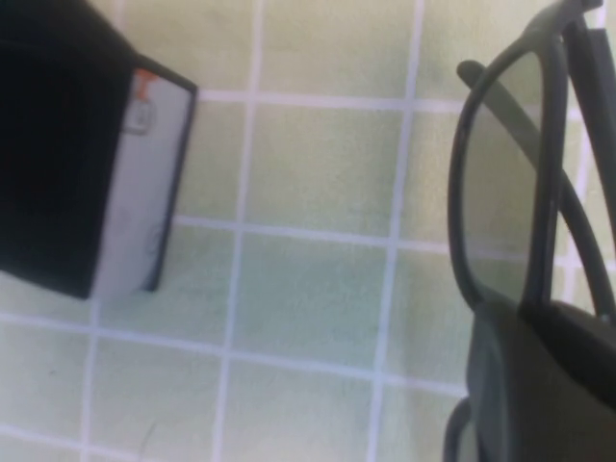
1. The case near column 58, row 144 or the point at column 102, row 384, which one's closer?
The case near column 58, row 144.
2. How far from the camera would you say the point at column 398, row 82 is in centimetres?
Roughly 16.5 centimetres.
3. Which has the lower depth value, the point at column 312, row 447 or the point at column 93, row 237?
The point at column 93, row 237.
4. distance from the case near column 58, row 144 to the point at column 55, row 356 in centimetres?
Roughly 8.1 centimetres.
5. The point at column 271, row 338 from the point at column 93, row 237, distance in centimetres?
Roughly 6.1 centimetres.
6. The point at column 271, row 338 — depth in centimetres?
Roughly 18.0 centimetres.
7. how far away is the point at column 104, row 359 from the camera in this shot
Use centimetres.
Roughly 19.3 centimetres.
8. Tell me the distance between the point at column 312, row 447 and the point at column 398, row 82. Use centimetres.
Roughly 11.0 centimetres.
